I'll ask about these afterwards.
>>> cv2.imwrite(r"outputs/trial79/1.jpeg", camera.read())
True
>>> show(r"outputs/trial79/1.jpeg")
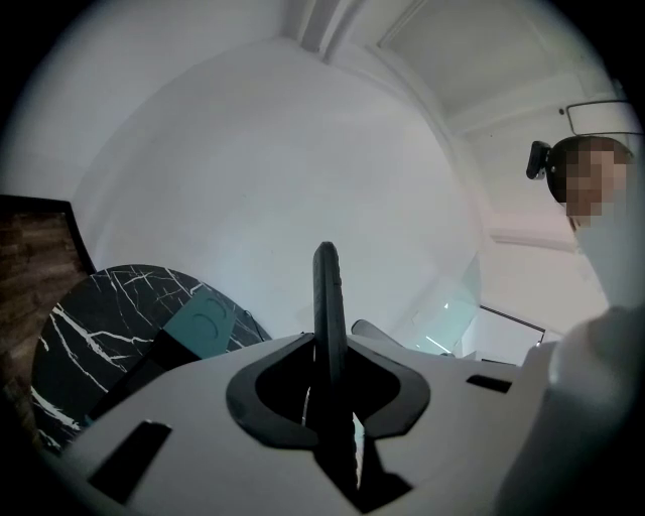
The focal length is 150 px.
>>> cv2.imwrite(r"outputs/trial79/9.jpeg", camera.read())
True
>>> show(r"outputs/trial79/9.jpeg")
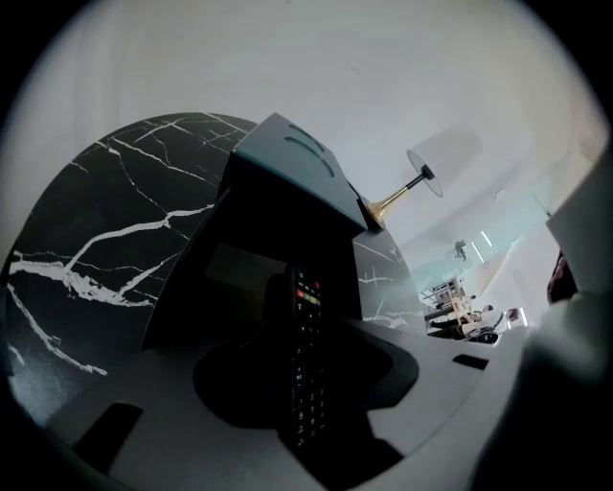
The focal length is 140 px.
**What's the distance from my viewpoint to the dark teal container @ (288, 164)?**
Around 11.7 centimeters

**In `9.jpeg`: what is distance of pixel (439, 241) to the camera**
Around 82.1 centimeters

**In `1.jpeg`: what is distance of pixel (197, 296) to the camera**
Around 35.6 centimeters

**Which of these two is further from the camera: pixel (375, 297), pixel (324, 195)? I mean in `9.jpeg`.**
Pixel (375, 297)

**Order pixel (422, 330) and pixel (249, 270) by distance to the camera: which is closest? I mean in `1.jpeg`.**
Pixel (249, 270)

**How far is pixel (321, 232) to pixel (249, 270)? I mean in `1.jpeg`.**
Around 37.9 centimeters

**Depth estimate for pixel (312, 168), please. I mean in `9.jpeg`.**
Around 15.0 centimeters

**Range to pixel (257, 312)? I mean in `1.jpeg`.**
Around 67.7 centimeters

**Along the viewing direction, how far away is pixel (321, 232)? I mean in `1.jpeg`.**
Around 71.5 centimeters

